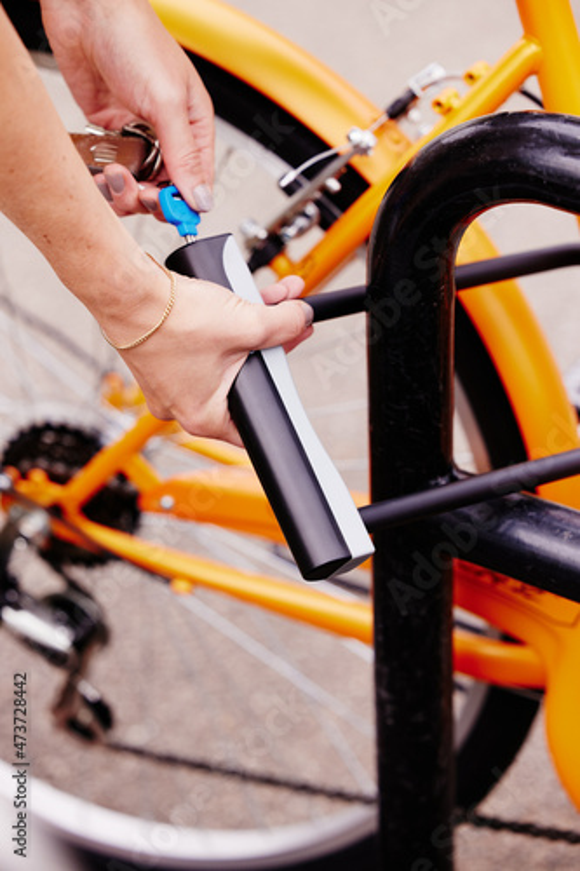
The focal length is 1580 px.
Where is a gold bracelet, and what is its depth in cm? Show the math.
Position in the image: (159, 321)
Edge pixels: (126, 349), (175, 276)
Apparent size = √((175 − 126)² + (349 − 276)²) = 88 px
True size ≈ 4.5 cm
Distance from the camera = focal length × true size ÷ apparent size = 1580 × 4.5 ÷ 88 = 80.8 cm
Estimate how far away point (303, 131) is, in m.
1.058
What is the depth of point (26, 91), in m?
0.748
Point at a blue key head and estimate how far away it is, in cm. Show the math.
Position in the image: (178, 211)
Edge pixels: (162, 189), (195, 234)
Apparent size = √((195 − 162)² + (234 − 189)²) = 56 px
True size ≈ 3.1 cm
Distance from the camera = focal length × true size ÷ apparent size = 1580 × 3.1 ÷ 56 = 87.5 cm
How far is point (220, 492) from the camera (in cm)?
114.5
